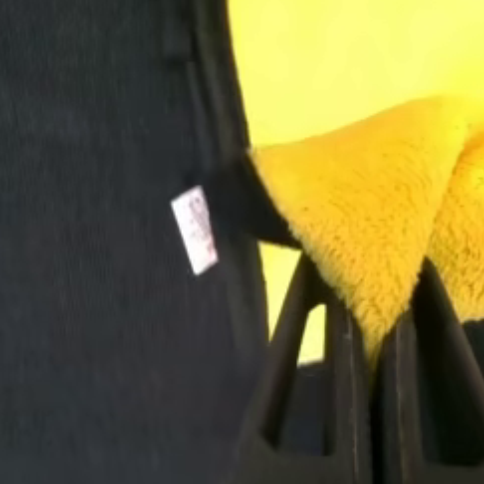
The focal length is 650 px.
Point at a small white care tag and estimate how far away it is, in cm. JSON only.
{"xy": [192, 202], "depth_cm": 19.6}
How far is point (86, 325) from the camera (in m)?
0.200
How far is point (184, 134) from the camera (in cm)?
19.1
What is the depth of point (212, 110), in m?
0.190
